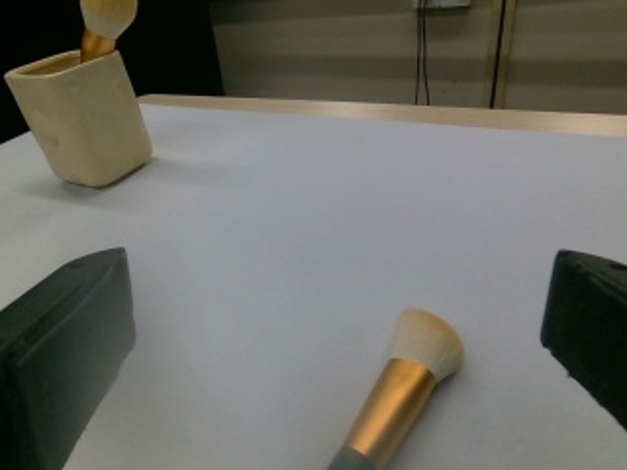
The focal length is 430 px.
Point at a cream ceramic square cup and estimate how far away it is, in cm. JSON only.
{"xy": [73, 94], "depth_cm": 35.4}
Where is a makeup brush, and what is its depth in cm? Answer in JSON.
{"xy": [428, 353], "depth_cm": 18.2}
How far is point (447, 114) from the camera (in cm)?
47.9
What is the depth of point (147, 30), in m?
1.12
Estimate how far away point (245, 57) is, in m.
1.69
